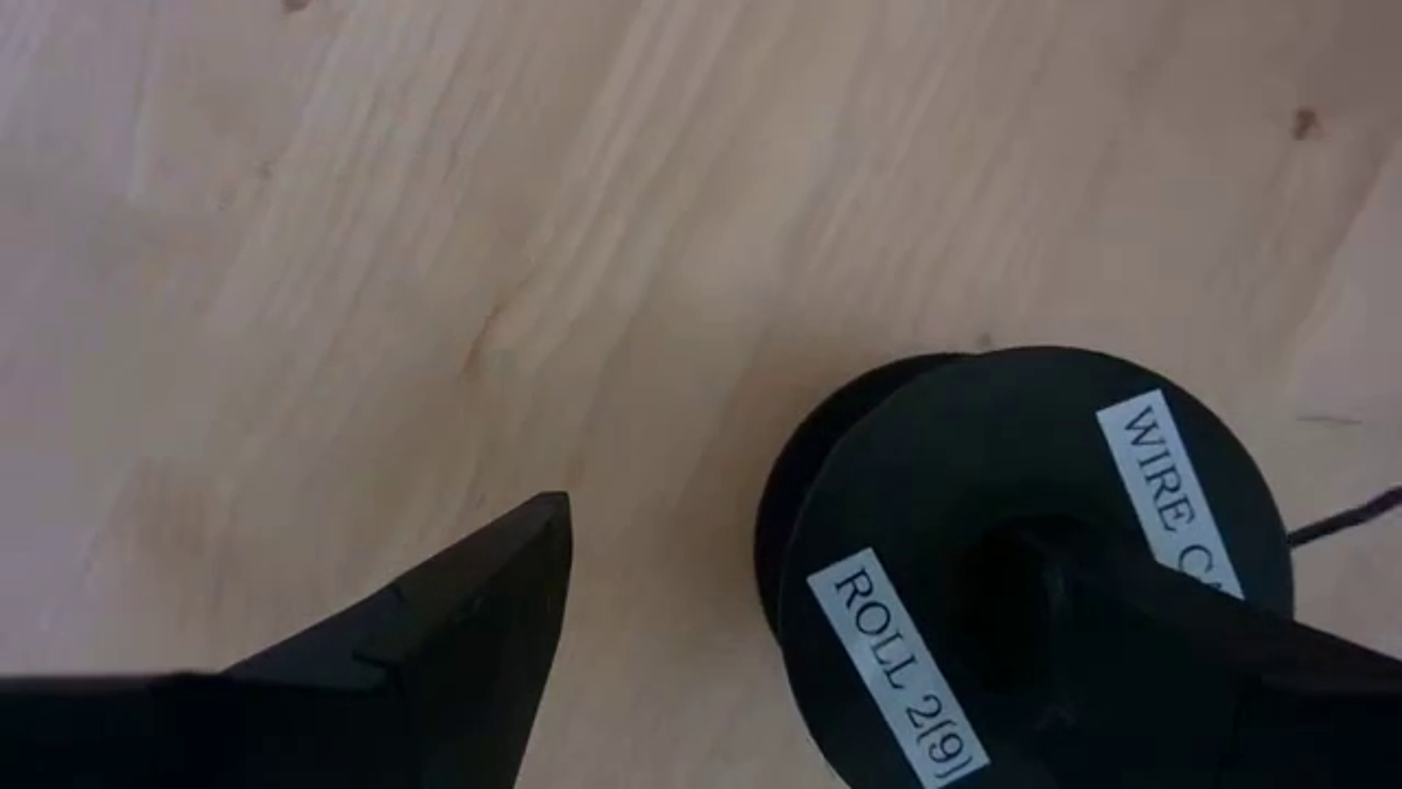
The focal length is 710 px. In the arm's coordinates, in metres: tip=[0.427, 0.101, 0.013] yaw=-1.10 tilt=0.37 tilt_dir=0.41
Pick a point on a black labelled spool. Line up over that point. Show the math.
Black labelled spool: at (921, 494)
Where the gripper would land: (771, 523)
Gap right in the image ≈ 0.017 m
Gap up in the image ≈ 0.007 m
Image right, in the arm's axes = (cos(yaw), sin(yaw)) = (cos(-1.10), sin(-1.10)) = (0.454, -0.891)
Image up, in the arm's axes = (-sin(yaw), cos(yaw)) = (0.891, 0.454)
Move = gap right * image right + gap up * image up = 0.017 * (0.454, -0.891) + 0.007 * (0.891, 0.454) = (0.014, -0.012) m
Goal = tip + move = (0.427, 0.101) + (0.014, -0.012) = (0.441, 0.089) m
Length of the move = sqrt(0.014^2 + (-0.012)^2) = 0.018 m
Already lined up (within 0.02 m)? 0.018 < 0.02, so yes
